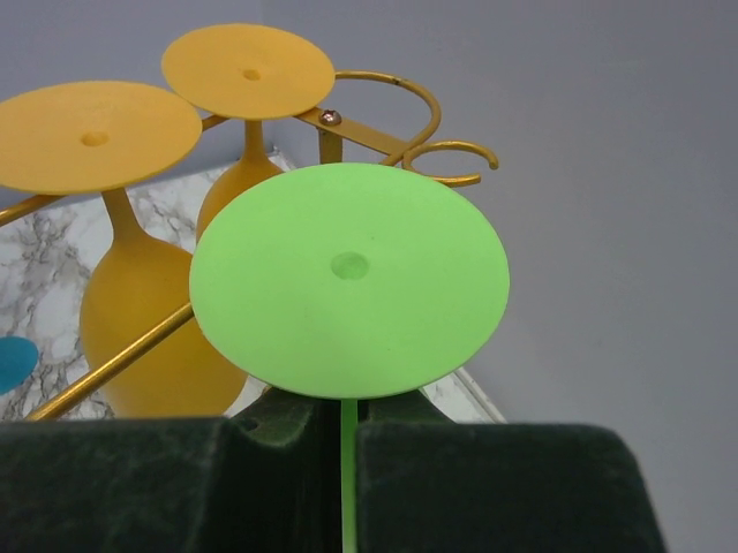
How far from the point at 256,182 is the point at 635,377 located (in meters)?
0.283

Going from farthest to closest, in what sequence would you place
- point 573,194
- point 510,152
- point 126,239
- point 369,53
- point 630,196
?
point 369,53 > point 510,152 > point 573,194 > point 630,196 > point 126,239

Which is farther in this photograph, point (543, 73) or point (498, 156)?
point (498, 156)

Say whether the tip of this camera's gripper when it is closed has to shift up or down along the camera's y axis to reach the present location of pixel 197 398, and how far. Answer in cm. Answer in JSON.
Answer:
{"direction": "down", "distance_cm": 4.4}

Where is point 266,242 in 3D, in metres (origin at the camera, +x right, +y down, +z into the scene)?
(-0.024, -0.009, 0.104)

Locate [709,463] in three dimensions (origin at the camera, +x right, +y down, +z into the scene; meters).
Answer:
(0.217, 0.119, 0.288)

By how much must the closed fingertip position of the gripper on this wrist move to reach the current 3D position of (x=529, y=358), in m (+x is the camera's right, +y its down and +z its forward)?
(0.147, 0.052, 0.256)

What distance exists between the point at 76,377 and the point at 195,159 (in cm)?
40.9

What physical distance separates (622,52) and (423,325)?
23.8cm

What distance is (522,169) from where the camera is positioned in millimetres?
336

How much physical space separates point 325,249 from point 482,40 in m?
0.290

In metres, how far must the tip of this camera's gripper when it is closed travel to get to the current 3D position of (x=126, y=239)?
0.118

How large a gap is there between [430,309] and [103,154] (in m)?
0.126

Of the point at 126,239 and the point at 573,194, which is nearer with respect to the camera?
the point at 126,239

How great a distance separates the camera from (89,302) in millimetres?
202

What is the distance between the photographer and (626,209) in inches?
10.80

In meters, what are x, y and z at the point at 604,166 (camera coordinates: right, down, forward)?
(0.144, -0.070, 0.278)

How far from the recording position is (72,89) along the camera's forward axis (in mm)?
174

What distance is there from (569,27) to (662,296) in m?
0.172

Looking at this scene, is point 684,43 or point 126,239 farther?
point 684,43

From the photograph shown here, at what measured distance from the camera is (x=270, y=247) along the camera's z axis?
4.06 inches

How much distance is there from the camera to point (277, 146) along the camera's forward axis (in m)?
0.775

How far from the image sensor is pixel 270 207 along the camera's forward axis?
111mm

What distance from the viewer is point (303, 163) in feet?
2.333

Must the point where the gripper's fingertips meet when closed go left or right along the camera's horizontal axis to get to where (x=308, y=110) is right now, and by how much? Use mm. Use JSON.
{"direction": "left", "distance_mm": 21}

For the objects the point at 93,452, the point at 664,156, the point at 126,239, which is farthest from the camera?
the point at 664,156

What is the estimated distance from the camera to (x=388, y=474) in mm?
30
